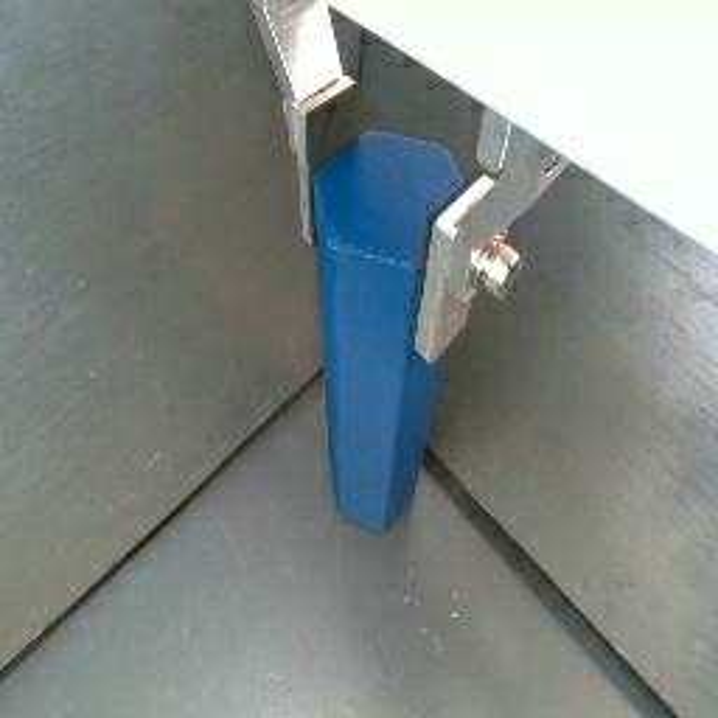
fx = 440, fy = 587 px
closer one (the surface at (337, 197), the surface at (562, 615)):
the surface at (337, 197)
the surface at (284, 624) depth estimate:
8.7 inches
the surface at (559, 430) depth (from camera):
8.5 inches
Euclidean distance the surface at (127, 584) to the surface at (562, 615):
8.8 inches
